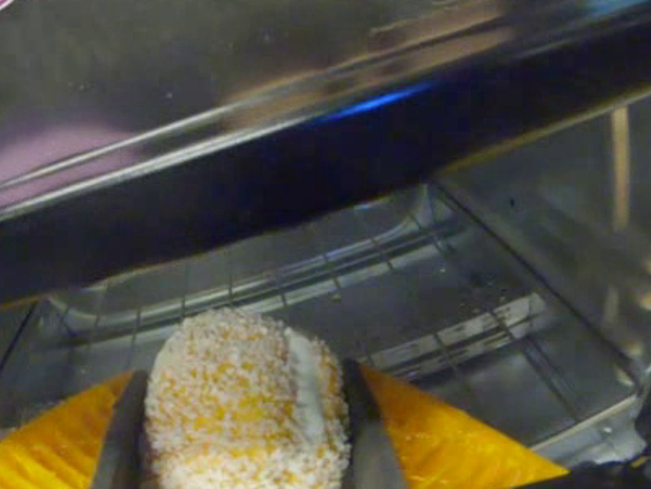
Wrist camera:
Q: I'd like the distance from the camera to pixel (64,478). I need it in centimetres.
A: Around 9.0 cm
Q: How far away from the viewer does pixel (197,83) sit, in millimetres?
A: Around 510 mm
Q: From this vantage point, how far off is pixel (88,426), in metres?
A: Around 0.112 m
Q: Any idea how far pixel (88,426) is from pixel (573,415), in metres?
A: Around 0.168 m
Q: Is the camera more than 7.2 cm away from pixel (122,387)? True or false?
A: True
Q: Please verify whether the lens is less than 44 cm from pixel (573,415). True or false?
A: True
